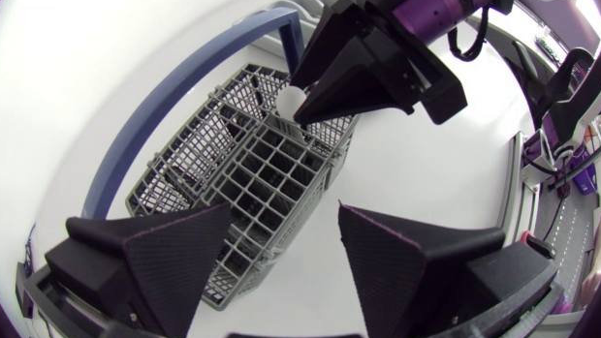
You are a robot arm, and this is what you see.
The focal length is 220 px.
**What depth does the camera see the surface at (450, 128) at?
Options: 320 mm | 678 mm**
320 mm

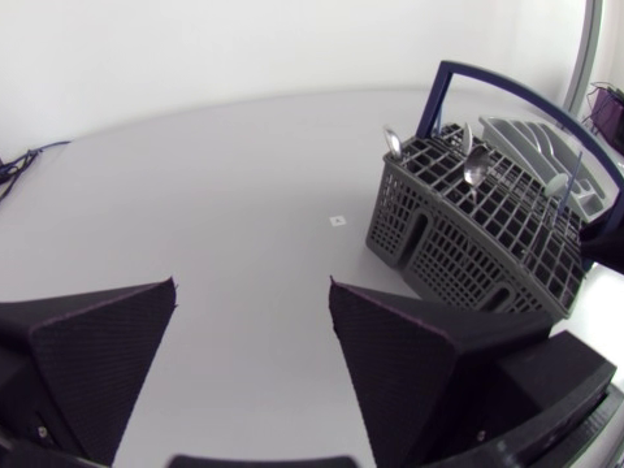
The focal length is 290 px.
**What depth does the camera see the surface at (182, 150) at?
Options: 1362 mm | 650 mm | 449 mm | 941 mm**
449 mm

